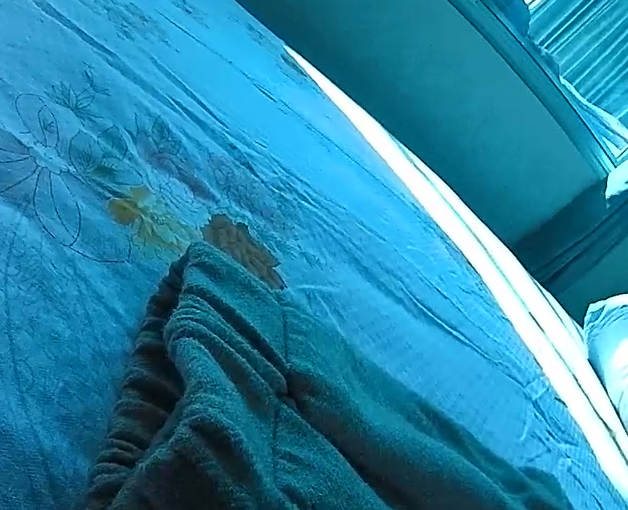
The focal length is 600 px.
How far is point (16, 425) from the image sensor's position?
147mm

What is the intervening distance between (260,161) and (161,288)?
0.245m

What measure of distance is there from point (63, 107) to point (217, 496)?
0.252m

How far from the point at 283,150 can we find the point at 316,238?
0.129 m

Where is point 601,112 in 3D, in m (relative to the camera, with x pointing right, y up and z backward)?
(1.146, 0.611, -2.178)

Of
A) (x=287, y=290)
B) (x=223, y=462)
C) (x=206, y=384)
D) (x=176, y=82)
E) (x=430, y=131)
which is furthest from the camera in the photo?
(x=430, y=131)

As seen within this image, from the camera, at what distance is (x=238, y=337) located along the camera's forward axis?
211 mm

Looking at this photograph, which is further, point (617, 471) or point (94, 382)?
point (617, 471)

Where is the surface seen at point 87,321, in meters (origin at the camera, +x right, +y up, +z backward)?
(-0.080, -0.022, -0.202)

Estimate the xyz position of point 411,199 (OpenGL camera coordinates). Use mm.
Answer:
(135, 79, -828)

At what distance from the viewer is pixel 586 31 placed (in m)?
2.303

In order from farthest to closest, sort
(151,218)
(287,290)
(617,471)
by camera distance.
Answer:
(617,471)
(287,290)
(151,218)

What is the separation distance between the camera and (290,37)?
1.581 m

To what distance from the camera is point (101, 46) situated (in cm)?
40.5

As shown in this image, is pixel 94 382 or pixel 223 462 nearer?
pixel 223 462

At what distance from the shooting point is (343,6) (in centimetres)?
156.7

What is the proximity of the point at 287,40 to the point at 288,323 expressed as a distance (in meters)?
1.466

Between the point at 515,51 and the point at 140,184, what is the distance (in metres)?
1.686

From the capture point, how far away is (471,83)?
1.714m

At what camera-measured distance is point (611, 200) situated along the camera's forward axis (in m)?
1.830

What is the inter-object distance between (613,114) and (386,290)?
2.222 meters

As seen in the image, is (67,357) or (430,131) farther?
(430,131)

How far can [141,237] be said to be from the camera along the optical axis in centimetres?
27.1
